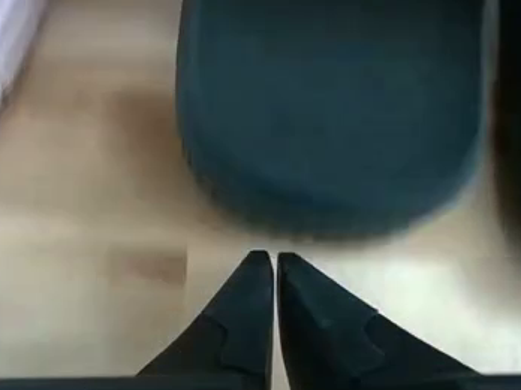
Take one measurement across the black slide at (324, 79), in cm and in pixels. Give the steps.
Real size ≈ 7.6 cm
Edge pixels: (178, 79), (484, 79)
Size in the image = 484 − 178 = 306 px
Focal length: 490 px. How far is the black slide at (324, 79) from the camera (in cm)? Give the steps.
Distance from the camera = focal length × real size ÷ size in the image = 490 × 7.6 ÷ 306 = 12.2 cm
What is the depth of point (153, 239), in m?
0.129
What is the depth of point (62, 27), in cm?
14.2
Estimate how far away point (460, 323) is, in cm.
13.2
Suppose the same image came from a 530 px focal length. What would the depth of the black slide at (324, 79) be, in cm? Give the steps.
Distance from the camera = focal length × real size ÷ size in the image = 530 × 7.6 ÷ 306 = 13.2 cm
